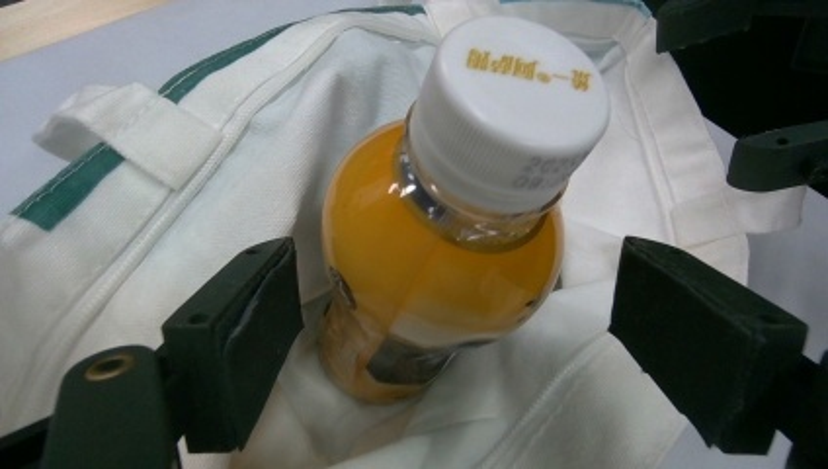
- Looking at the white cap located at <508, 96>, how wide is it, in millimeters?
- 27 mm
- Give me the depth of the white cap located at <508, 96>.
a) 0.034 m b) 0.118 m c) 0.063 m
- c)
